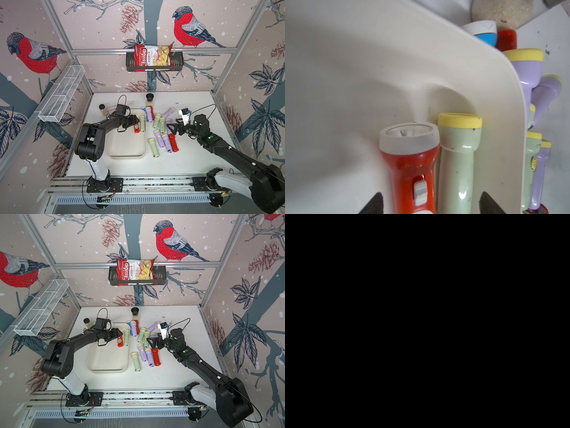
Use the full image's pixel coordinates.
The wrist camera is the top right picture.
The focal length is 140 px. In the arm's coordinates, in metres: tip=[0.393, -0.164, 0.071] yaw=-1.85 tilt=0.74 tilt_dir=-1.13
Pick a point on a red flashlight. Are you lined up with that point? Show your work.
Red flashlight: pixel (411, 170)
Going straight down, the gripper lands at: (422, 190)
Error right in the picture ≈ -0.009 m
Error up in the picture ≈ 0.016 m
Picture right, in the arm's axes = (cos(yaw), sin(yaw)) = (cos(-1.85), sin(-1.85)) = (-0.276, -0.961)
Picture up, in the arm's axes = (-sin(yaw), cos(yaw)) = (0.961, -0.276)
Move = error right * picture right + error up * picture up = -0.009 * (-0.276, -0.961) + 0.016 * (0.961, -0.276) = (0.018, 0.004) m
Goal = tip + move = (0.393, -0.164) + (0.018, 0.004) = (0.411, -0.160) m
Distance to move = sqrt(0.018^2 + 0.004^2) = 0.018 m
Lined up (within 0.02 m)? 0.018 < 0.02, so yes
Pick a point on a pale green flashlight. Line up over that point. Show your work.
Pale green flashlight: pixel (458, 170)
Going straight down, the gripper lands at: (422, 190)
Error right in the picture ≈ 0.047 m
Error up in the picture ≈ 0.003 m
Picture right, in the arm's axes = (cos(yaw), sin(yaw)) = (cos(-1.85), sin(-1.85)) = (-0.276, -0.961)
Picture up, in the arm's axes = (-sin(yaw), cos(yaw)) = (0.961, -0.276)
Move = error right * picture right + error up * picture up = 0.047 * (-0.276, -0.961) + 0.003 * (0.961, -0.276) = (-0.010, -0.046) m
Goal = tip + move = (0.393, -0.164) + (-0.010, -0.046) = (0.383, -0.210) m
Distance to move = sqrt((-0.010)^2 + (-0.046)^2) = 0.047 m
Lined up already (within 0.02 m)? 0.047 >= 0.02, so no
